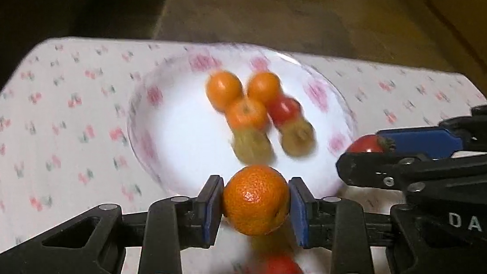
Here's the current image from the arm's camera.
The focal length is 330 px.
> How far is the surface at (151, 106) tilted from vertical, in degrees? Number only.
47
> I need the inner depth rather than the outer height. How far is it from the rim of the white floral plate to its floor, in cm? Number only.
2.9
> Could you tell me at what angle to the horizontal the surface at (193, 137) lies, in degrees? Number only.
3
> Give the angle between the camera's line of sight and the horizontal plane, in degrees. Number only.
48
